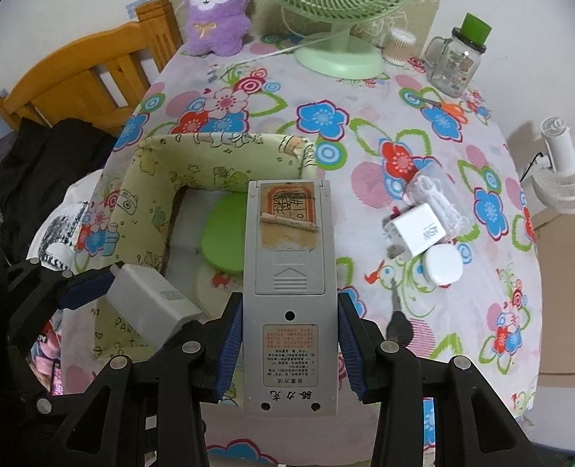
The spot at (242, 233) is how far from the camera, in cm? 23.7 cm
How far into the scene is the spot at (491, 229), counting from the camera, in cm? 26.9 cm
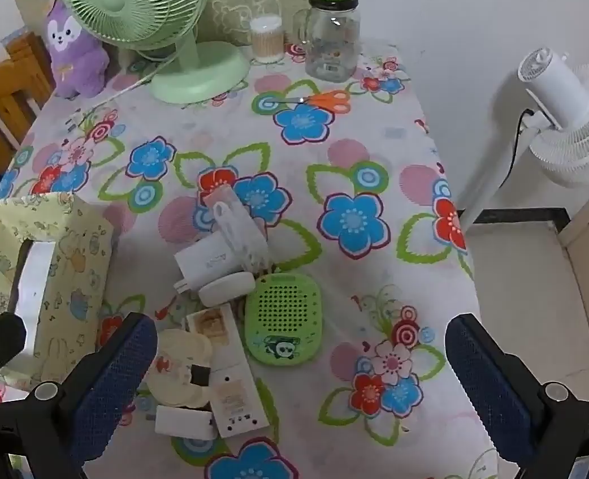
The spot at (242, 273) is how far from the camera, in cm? 31.9 cm
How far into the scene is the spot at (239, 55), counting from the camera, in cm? 53.4 cm
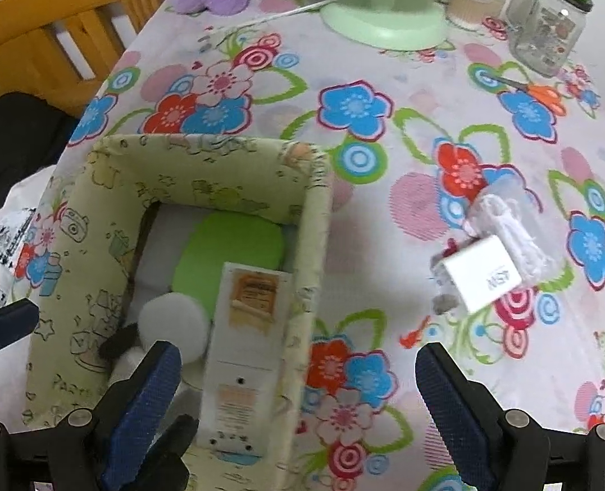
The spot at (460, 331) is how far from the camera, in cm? 24.2 cm
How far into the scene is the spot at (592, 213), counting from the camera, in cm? 27.7 cm
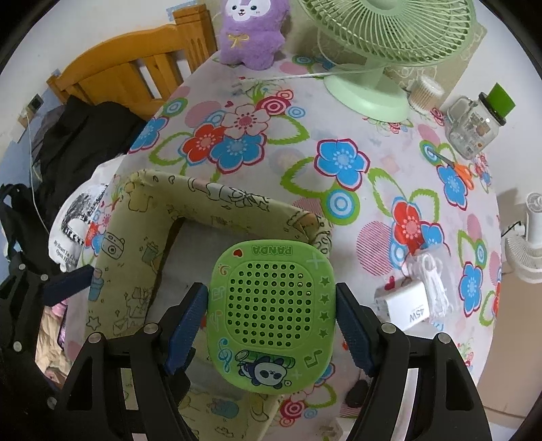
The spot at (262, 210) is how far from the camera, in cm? 13.6 cm
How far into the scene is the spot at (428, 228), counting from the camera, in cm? 22.6 cm
